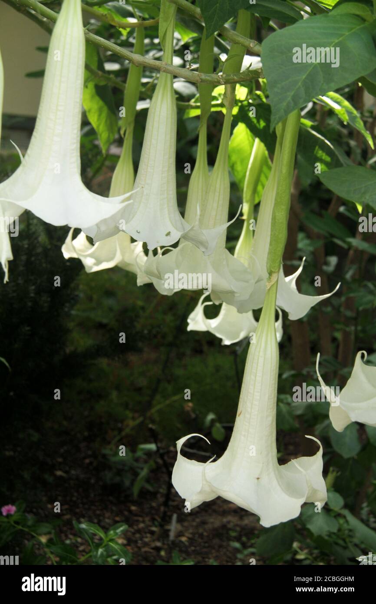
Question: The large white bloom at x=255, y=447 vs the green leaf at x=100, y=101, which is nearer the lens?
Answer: the large white bloom

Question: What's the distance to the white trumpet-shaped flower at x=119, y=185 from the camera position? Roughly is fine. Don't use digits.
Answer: ninety centimetres

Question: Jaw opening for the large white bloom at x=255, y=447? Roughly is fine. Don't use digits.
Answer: eleven centimetres

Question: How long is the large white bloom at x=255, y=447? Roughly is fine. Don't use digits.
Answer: seventeen centimetres

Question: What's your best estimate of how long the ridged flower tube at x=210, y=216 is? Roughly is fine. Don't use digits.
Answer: twenty-four centimetres

